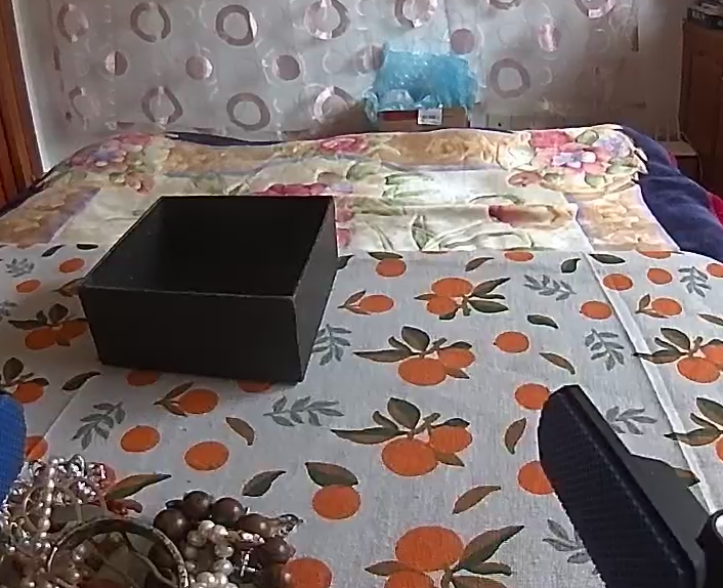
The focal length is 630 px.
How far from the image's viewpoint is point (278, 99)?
2.165 metres

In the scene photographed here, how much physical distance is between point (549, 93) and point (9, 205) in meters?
1.744

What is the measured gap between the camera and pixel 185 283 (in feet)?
1.404

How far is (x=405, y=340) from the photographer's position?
376 millimetres

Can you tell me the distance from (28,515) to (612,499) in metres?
0.242

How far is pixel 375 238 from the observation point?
110.4cm

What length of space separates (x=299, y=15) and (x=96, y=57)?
0.792m

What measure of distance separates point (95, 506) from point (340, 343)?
0.174 metres

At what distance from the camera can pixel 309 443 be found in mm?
307

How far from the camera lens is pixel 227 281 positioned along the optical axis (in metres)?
0.433

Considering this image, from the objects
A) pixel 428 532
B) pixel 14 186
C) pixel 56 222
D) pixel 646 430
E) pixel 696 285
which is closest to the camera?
pixel 428 532

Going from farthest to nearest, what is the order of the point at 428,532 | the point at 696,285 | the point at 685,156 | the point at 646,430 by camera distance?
the point at 685,156 → the point at 696,285 → the point at 646,430 → the point at 428,532

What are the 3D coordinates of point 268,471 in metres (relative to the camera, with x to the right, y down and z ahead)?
(-0.042, 0.085, 0.291)

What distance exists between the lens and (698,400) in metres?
0.310

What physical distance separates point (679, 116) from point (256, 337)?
2.250 meters

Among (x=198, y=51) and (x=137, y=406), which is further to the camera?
(x=198, y=51)

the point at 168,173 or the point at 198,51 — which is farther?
the point at 198,51

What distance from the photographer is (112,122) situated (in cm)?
222.9

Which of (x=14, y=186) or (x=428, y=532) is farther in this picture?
(x=14, y=186)

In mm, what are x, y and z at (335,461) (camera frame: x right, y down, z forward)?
(-11, 80, 296)

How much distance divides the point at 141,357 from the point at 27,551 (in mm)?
147

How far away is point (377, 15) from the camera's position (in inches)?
79.35

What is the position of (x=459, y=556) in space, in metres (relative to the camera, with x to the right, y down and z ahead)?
(0.043, 0.110, 0.246)
